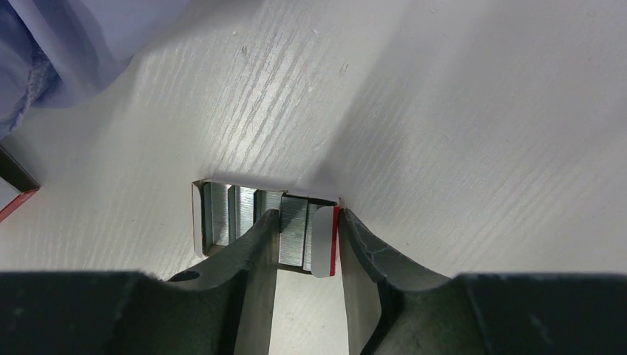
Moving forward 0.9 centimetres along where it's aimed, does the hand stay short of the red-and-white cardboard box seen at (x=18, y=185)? Yes
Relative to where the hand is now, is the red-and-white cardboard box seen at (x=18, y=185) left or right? left
